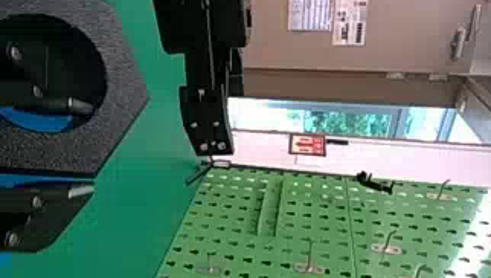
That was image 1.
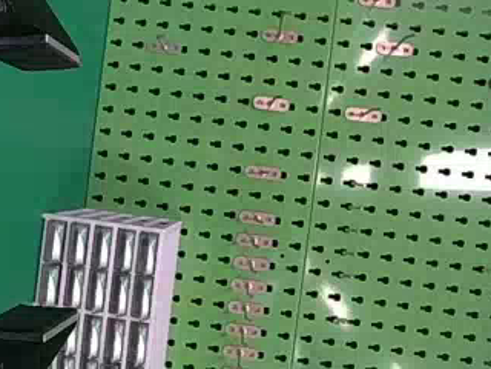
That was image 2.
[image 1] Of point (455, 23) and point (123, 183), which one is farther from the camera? Point (455, 23).
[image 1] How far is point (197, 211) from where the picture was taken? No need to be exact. ~1.04 m.
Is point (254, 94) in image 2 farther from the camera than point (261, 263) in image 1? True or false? False.
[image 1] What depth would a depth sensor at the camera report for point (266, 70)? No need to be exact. ~2.69 m.
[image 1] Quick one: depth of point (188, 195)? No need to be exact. ~1.05 m.
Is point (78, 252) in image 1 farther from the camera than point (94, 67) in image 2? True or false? False.
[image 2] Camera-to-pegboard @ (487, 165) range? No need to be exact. ~0.73 m.
